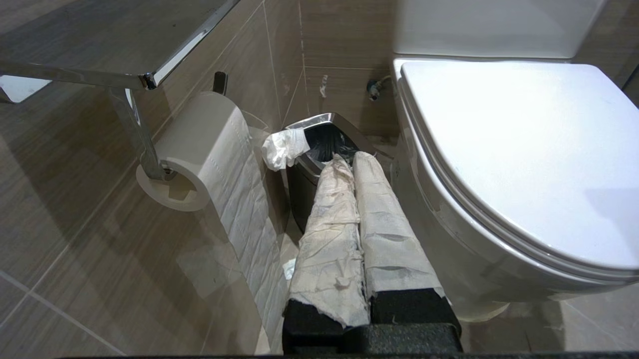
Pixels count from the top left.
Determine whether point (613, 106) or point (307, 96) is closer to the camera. point (613, 106)
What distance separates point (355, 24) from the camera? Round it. 108 centimetres
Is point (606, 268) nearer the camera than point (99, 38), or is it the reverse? point (99, 38)
